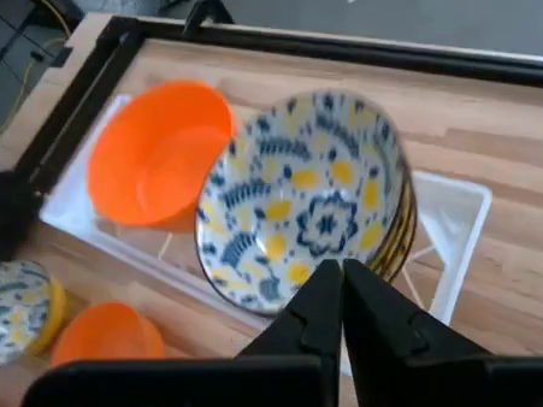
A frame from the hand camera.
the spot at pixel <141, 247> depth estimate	512 mm
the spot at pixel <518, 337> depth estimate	323 mm
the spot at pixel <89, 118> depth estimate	641 mm
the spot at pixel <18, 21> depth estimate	2751 mm
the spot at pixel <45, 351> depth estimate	502 mm
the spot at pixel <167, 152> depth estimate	337 mm
